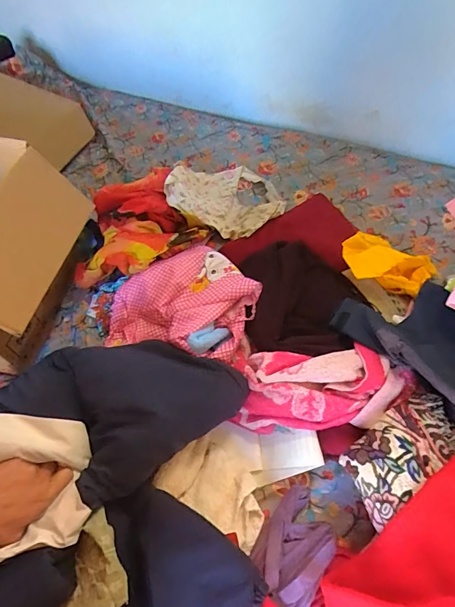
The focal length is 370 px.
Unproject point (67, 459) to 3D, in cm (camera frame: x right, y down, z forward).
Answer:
(-21.3, 20.6, 49.5)

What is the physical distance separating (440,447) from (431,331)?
0.214m

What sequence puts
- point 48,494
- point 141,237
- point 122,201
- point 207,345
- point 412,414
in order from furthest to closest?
point 122,201 → point 141,237 → point 207,345 → point 412,414 → point 48,494

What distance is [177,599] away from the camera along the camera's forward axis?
0.437m

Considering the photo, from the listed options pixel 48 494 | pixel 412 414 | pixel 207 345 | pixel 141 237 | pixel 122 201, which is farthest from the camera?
pixel 122 201

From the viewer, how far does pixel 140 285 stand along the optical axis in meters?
0.714

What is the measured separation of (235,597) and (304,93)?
147.6 centimetres

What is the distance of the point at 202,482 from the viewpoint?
0.557 m

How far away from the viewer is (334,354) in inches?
22.61

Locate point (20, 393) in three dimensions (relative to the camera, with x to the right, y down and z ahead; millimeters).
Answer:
(-289, 126, 521)

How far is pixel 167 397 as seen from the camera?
0.510m

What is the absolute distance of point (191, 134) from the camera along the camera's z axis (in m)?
1.062

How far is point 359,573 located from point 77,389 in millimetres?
430

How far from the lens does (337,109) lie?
1074 mm

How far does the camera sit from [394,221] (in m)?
0.840

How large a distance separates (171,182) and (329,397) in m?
0.548

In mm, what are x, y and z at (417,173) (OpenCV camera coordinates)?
(473, -324, 927)

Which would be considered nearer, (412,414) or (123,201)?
(412,414)

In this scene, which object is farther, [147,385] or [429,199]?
[429,199]

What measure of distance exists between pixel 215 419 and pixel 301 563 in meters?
0.214

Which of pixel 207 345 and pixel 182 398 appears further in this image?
pixel 207 345

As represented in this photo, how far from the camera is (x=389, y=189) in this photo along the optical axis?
34.72 inches

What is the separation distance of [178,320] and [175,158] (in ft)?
1.844
